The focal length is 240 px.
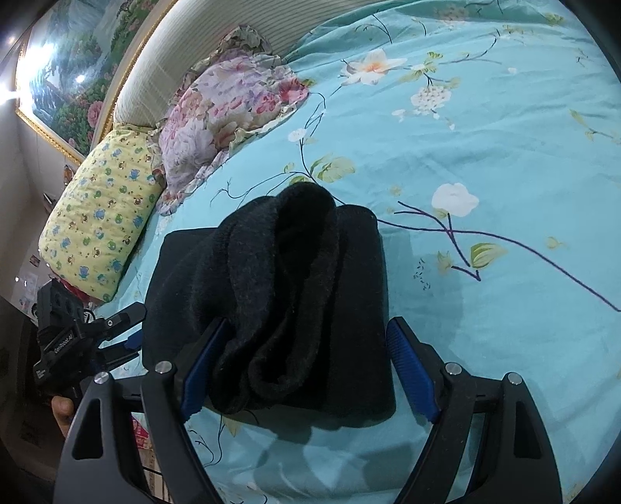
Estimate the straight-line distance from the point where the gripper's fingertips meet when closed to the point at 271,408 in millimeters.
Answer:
77

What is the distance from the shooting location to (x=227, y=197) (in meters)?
0.34

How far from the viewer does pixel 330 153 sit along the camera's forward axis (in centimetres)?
23.5

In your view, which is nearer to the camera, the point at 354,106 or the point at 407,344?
the point at 407,344

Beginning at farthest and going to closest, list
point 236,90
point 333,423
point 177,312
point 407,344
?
point 236,90 > point 177,312 > point 333,423 > point 407,344

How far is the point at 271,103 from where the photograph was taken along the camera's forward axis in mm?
365

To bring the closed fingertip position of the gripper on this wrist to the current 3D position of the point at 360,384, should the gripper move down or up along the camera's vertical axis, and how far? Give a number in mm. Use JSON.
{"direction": "down", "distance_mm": 23}

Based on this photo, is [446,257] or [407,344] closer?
[407,344]

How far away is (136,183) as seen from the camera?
505 mm

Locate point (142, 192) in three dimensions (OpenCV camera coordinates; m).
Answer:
(-0.451, -0.175, 0.515)

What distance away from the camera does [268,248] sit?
0.10 meters

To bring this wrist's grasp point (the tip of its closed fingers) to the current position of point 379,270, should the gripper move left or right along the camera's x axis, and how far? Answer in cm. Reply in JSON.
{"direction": "right", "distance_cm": 3.5}

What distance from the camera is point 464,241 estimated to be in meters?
0.11

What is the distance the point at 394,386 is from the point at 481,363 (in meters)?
0.05

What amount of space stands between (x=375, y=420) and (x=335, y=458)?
0.04 metres

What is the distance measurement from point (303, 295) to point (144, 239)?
62.2cm

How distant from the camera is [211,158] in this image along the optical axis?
0.45m

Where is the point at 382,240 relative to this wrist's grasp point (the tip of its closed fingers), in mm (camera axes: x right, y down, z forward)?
(47, -48, 22)

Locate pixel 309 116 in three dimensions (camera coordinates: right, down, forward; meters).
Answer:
(0.001, -0.203, 0.305)

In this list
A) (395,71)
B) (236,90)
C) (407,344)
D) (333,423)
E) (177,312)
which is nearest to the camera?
(407,344)

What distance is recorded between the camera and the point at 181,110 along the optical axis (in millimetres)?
419

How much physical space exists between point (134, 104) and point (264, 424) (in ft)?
2.63

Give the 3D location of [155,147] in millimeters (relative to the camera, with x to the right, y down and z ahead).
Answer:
(-437, -310, 523)

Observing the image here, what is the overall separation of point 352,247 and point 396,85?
235 millimetres

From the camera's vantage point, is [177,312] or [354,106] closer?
[177,312]

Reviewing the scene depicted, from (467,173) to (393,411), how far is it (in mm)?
150

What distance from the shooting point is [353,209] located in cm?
14.1
